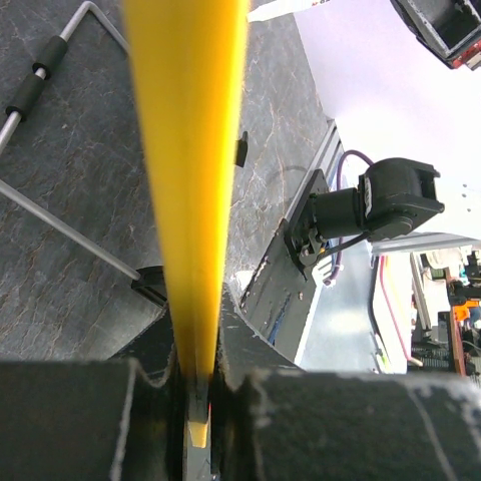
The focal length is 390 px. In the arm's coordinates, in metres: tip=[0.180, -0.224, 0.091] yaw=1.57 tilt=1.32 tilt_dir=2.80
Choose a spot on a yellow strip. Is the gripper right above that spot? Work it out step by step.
Yellow strip: at (185, 42)
Where the gripper would land: (56, 309)
Gap right in the image: about -0.096 m (measured parallel to the ground, though from here the point appears right of the landing spot)
Gap up in the image: about 0.003 m
Image right, in the arm's axes = (cos(yaw), sin(yaw)) = (cos(1.57), sin(1.57)) = (0.001, 1.000)
Image up, in the arm's axes = (-sin(yaw), cos(yaw)) = (-1.000, 0.001)
Move = gap right * image right + gap up * image up = -0.096 * (0.001, 1.000) + 0.003 * (-1.000, 0.001) = (-0.003, -0.096) m
Goal = tip + move = (0.180, -0.224) + (-0.003, -0.096) = (0.177, -0.320) m
Distance to move = sqrt((-0.003)^2 + (-0.096)^2) = 0.096 m
Lined up (within 0.02 m)? 0.096 >= 0.02, so no
